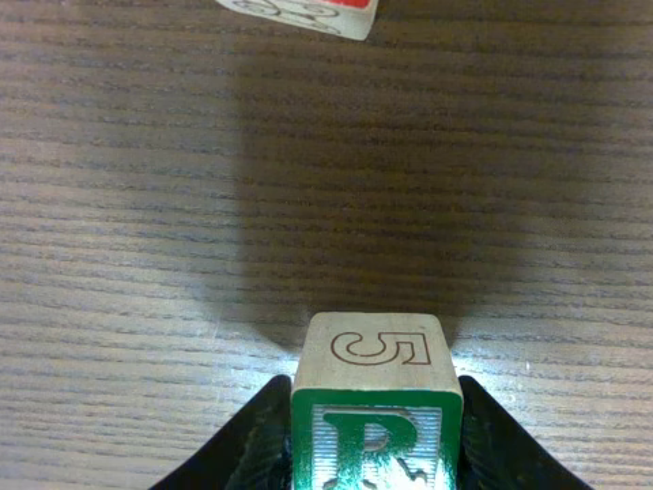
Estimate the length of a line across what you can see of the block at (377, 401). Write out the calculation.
Physical size ≈ 2.9 cm
Opposite edges: (291, 401), (461, 401)
Apparent size = 461 − 291 = 170 px
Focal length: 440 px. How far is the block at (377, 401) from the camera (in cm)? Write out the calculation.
Distance from the camera = focal length × physical size ÷ apparent size = 440 × 2.9 ÷ 170 = 7.5 cm
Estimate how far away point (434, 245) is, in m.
0.098
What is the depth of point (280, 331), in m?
0.104
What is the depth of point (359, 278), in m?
0.101
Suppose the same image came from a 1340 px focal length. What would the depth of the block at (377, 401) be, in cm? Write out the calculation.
Distance from the camera = focal length × physical size ÷ apparent size = 1340 × 2.9 ÷ 170 = 22.9 cm
